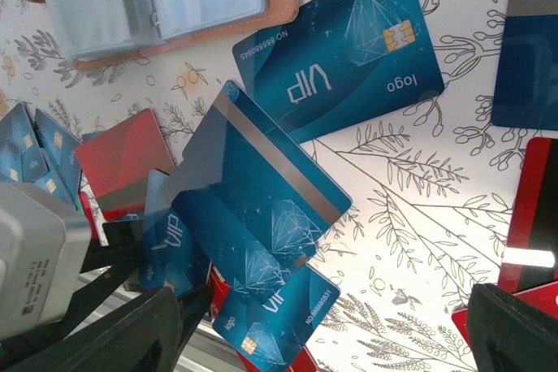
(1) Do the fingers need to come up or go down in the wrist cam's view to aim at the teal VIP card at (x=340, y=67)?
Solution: up
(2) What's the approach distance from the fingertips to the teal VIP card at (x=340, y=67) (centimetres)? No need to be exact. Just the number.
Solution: 8
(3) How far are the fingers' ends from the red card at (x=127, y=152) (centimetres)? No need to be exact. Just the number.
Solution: 18
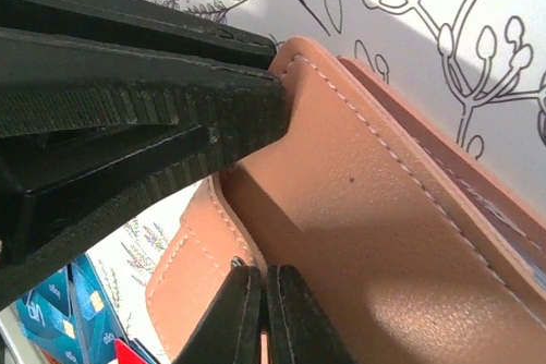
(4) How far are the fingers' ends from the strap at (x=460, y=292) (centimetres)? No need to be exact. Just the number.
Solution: 4
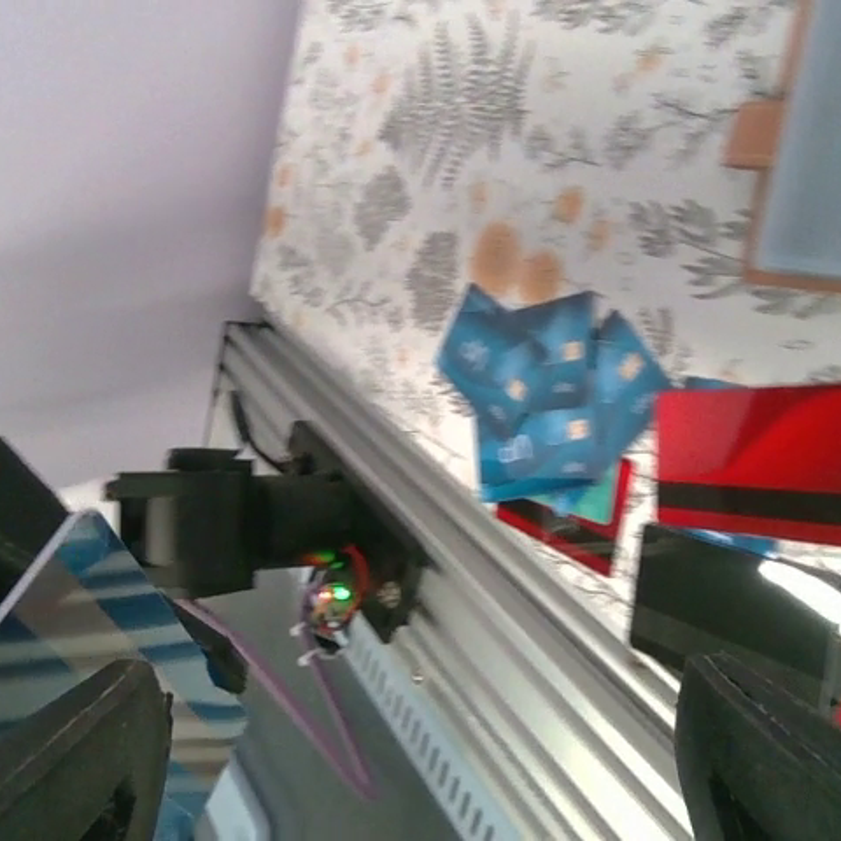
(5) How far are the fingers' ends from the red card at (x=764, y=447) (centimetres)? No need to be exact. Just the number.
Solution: 22
